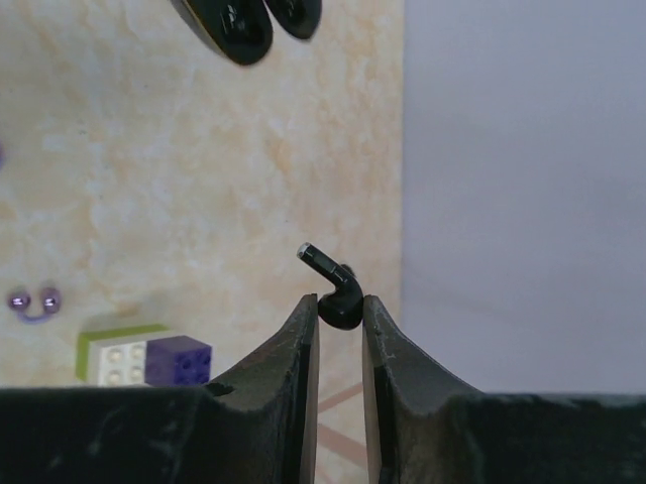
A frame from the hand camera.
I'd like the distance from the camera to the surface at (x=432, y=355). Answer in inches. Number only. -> 27.5
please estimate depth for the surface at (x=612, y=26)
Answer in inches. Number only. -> 17.8
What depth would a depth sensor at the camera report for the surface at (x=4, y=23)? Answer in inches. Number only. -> 10.9
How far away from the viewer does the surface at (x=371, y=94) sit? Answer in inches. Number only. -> 22.4
